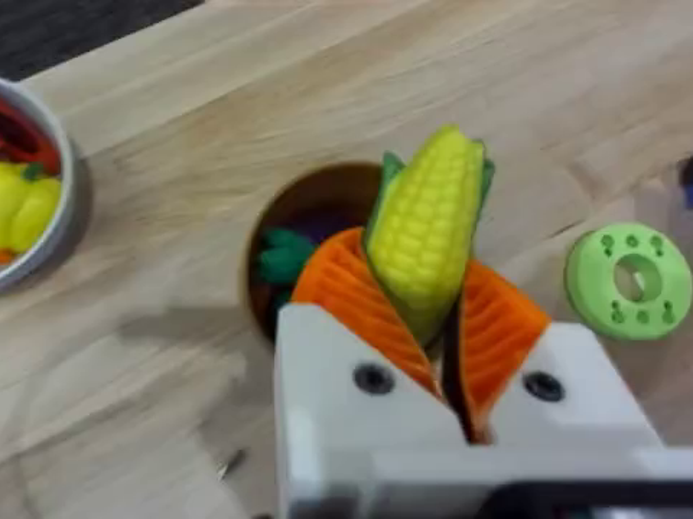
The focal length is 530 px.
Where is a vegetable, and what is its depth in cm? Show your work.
Location: (16, 195)
Edges: (13, 251), (20, 164)
Span in the image = sqrt((20 - 13)^2 + (251 - 164)^2) = 87 px
Physical span: about 6.6 cm
Depth = focal length * physical span / span in the image = 530 * 6.6 / 87 = 40.2 cm
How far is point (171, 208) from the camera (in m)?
0.44
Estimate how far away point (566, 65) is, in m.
0.51
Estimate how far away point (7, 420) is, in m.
0.38
